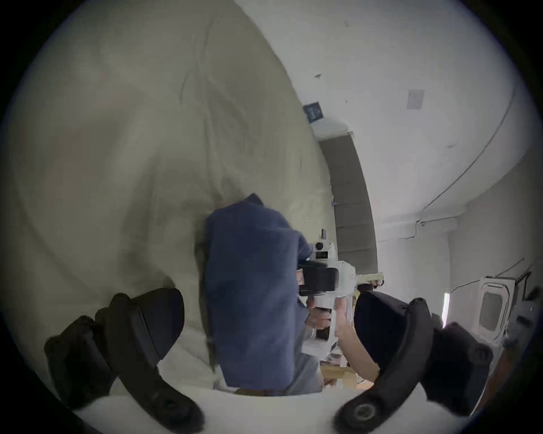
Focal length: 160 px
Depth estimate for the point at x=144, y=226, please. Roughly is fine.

7 centimeters

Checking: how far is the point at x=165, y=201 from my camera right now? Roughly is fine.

9 centimeters

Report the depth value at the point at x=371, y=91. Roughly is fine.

77 centimeters

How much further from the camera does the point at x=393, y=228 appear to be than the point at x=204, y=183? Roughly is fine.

335 centimeters

